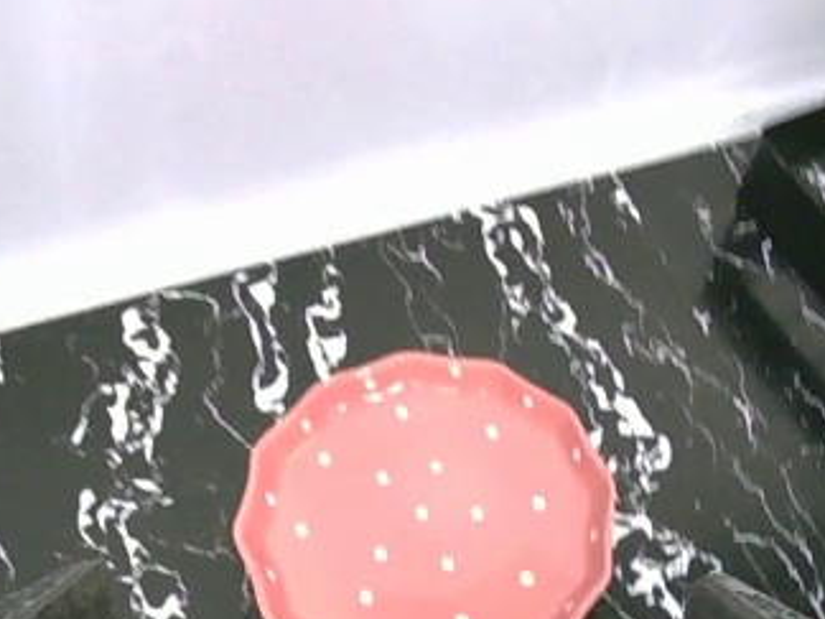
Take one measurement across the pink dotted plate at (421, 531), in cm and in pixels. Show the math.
True size ≈ 19.3 cm
Edge pixels: (239, 506), (609, 545)
Size in the image = √((609 - 239)² + (545 - 506)²) = 372 px
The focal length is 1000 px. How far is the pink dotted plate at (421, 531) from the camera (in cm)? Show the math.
Depth = focal length · true size / size in the image = 1000 · 19.3 / 372 = 51.9 cm
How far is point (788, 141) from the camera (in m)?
0.60
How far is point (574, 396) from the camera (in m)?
0.58
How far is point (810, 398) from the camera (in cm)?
57.2
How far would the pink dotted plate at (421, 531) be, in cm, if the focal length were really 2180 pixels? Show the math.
Depth = focal length · true size / size in the image = 2180 · 19.3 / 372 = 113.1 cm
